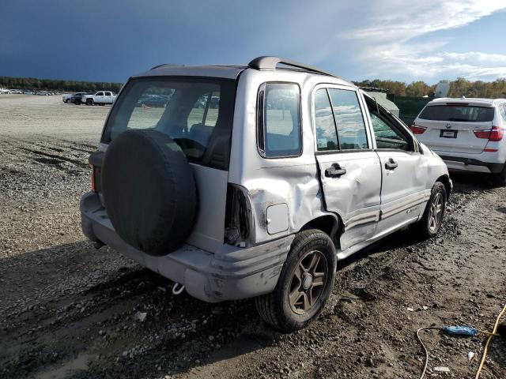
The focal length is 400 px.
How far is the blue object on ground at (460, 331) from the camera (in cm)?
316.6
